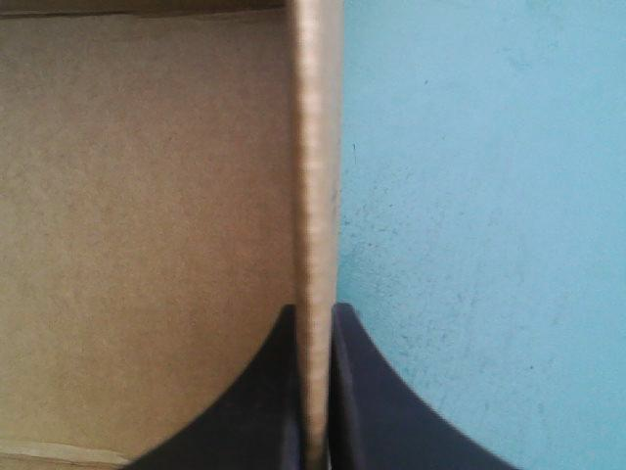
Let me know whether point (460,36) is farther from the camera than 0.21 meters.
Yes
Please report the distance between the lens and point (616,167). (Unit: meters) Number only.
0.403
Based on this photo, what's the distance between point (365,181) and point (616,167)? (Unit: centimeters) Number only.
20.6
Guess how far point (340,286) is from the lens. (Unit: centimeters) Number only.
39.0
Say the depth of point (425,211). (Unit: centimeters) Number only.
40.4
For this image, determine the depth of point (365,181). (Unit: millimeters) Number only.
415
